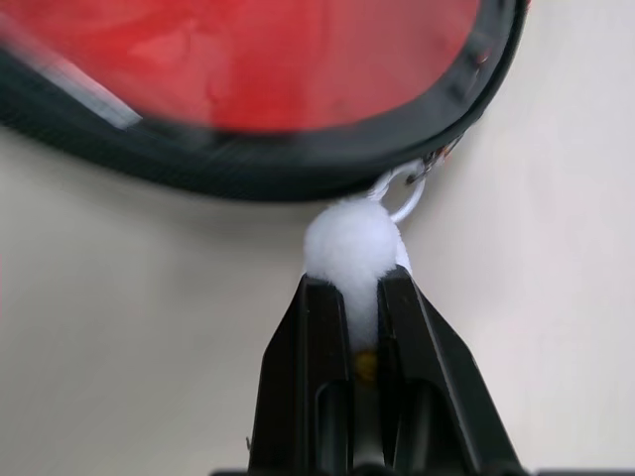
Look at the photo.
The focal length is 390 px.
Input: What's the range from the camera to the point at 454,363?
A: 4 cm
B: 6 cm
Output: B
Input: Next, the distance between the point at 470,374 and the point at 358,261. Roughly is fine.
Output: 3 cm
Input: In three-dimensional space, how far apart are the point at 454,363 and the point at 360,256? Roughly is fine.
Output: 3 cm
